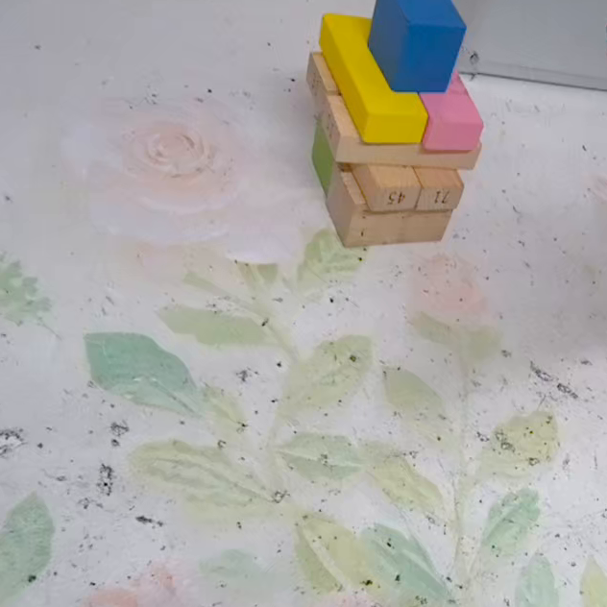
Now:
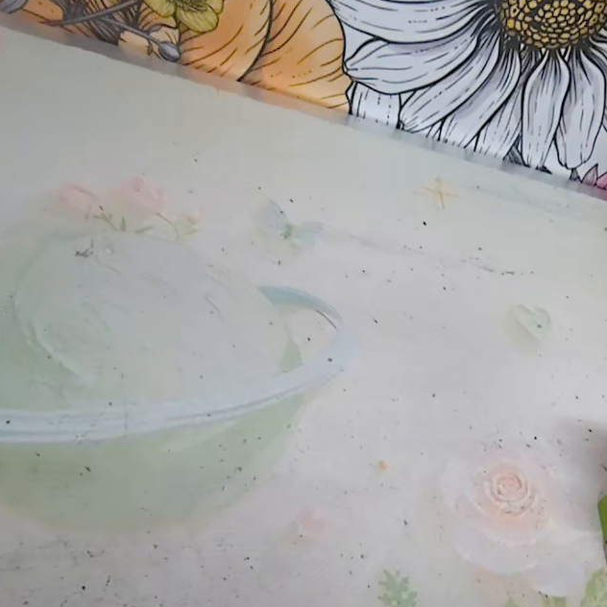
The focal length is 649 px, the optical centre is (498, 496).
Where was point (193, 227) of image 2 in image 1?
out of view
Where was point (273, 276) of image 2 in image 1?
out of view
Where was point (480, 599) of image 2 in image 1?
[142, 276]
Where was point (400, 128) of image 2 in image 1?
out of view
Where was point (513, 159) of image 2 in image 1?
out of view
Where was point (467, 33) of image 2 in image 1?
out of view
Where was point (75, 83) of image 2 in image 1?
out of view
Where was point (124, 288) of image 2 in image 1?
out of view
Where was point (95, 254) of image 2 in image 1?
out of view
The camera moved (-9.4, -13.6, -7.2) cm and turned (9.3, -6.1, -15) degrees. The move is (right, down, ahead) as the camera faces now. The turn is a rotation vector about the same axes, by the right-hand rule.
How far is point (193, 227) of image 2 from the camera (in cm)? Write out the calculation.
In image 1: out of view, so can't triangulate
Estimated depth ~ 43.2 cm
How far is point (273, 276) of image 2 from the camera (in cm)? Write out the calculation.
In image 1: out of view, so can't triangulate
Estimated depth ~ 44.1 cm
